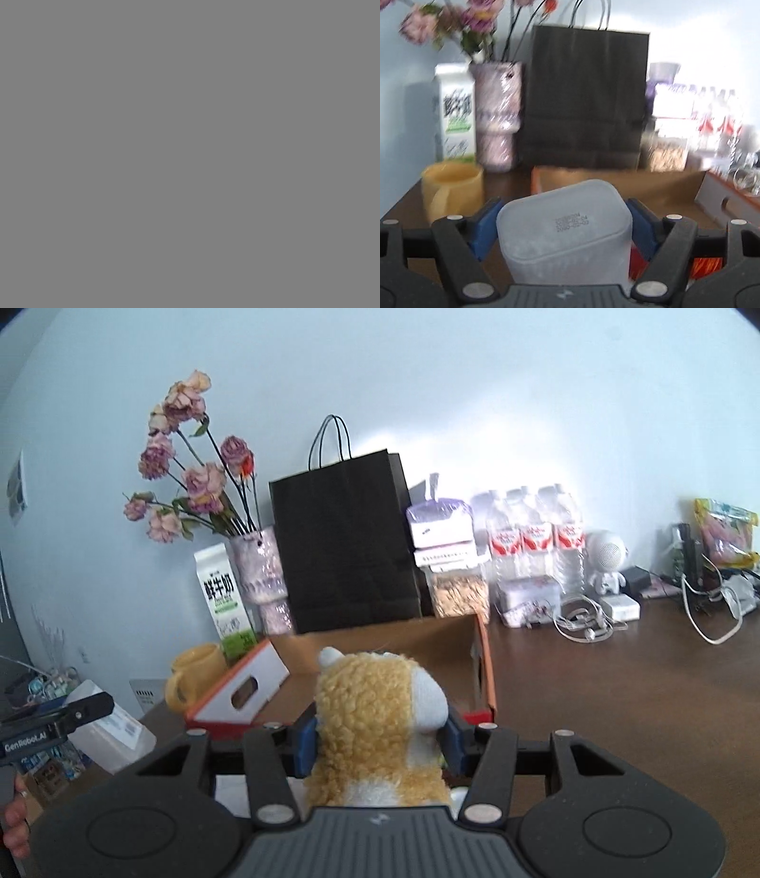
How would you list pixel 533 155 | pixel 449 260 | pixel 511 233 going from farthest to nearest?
pixel 533 155
pixel 511 233
pixel 449 260

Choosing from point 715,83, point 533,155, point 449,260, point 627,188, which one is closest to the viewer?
point 449,260

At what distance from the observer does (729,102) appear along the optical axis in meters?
0.720

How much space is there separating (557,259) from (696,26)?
0.756 metres

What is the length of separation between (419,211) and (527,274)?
0.404 meters

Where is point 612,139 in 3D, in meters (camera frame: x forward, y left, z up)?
(0.638, -0.092, 0.032)

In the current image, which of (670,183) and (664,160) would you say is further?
(664,160)

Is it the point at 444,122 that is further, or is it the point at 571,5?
the point at 571,5

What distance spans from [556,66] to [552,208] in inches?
20.10

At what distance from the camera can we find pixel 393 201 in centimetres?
78.0

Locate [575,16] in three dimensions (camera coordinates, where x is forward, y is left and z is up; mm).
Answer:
(652, -13, 327)

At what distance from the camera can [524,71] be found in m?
0.611

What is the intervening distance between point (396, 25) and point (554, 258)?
0.793 m

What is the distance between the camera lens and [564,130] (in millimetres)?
632

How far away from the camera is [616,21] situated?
668mm

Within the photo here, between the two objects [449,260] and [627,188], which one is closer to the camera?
[449,260]

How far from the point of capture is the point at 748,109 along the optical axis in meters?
0.753

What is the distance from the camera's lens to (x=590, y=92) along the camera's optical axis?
0.615m

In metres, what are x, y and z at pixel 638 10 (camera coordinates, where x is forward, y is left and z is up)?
(0.661, -0.172, 0.354)

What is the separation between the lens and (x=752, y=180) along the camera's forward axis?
63.4 centimetres

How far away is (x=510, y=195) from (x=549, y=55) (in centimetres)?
29.5

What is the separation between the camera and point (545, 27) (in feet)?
1.895

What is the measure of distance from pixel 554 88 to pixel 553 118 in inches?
2.58
